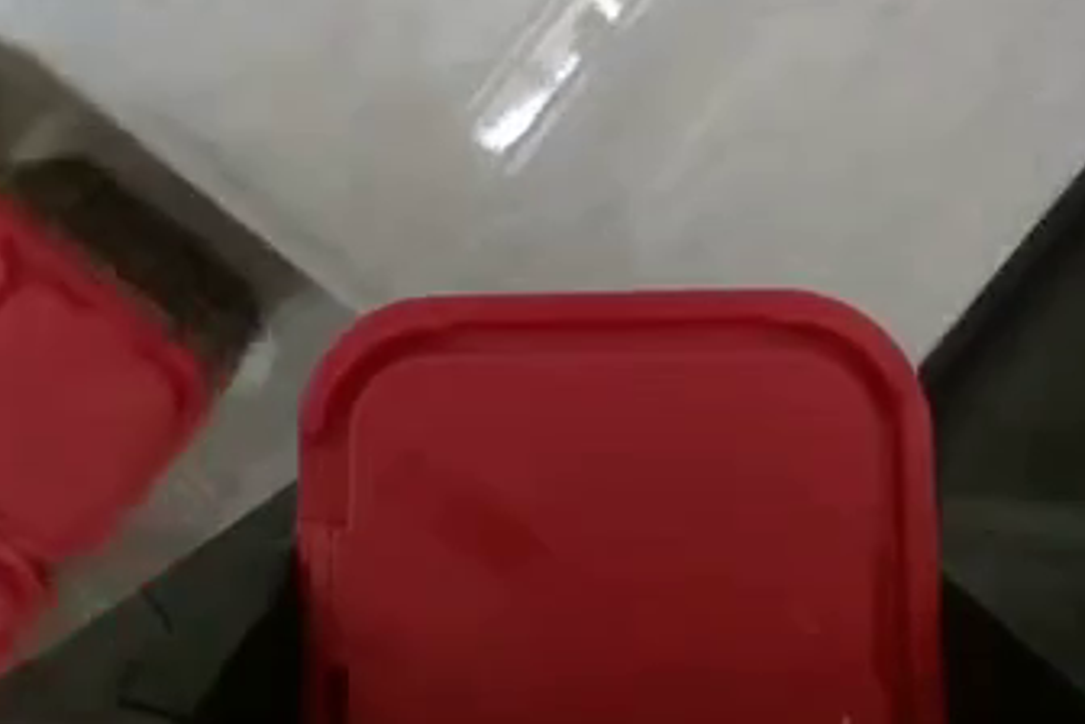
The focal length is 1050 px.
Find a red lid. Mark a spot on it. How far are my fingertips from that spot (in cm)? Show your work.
Where the fingertips would meet: pixel (583, 503), depth ~ 11.0 cm
Red lid: pixel (618, 521), depth ~ 7.7 cm
Ahead = object depth - fingertip depth = 7.7 - 11.0 = -3.3 cm
Right of the fingertips ~ 0.0 cm
Down from the fingertips ~ -0.4 cm
Straight-line distance = sqrt(ahead**2 + right**2 + down**2) = sqrt((-3.3)**2 + 0.0**2 + (-0.4)**2) = 3.3 cm
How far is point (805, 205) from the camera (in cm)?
27.5
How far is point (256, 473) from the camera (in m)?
0.274
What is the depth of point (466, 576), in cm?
7.7
